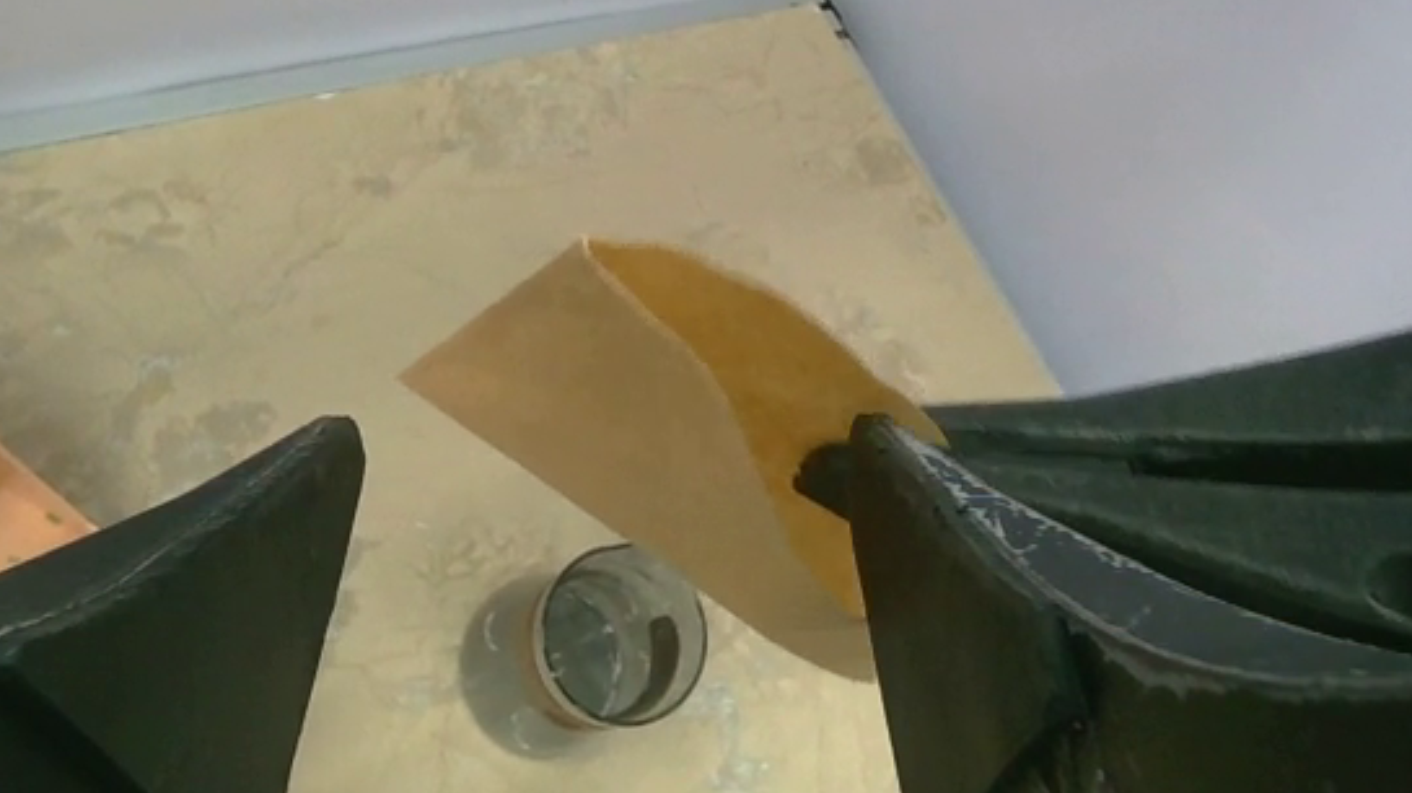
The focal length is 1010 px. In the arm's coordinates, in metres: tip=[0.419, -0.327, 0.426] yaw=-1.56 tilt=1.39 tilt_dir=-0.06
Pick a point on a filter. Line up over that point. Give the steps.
Filter: at (646, 418)
Spot straight below the gripper: (335, 737)
Offset right in the image ≈ 0.008 m
Offset up in the image ≈ 0.004 m
Image right, in the arm's axes = (cos(yaw), sin(yaw)) = (cos(-1.56), sin(-1.56)) = (0.011, -1.000)
Image up, in the arm's axes = (-sin(yaw), cos(yaw)) = (1.000, 0.011)
Move = offset right × image right + offset up × image up = 0.008 × (0.011, -1.000) + 0.004 × (1.000, 0.011) = (0.004, -0.008) m
Target = tip + move = (0.419, -0.327) + (0.004, -0.008) = (0.423, -0.335) m
Length of the move = √(0.004² + (-0.008)²) = 0.009 m
Lined up before moving (within 0.02 m)? 0.009 < 0.02, so yes
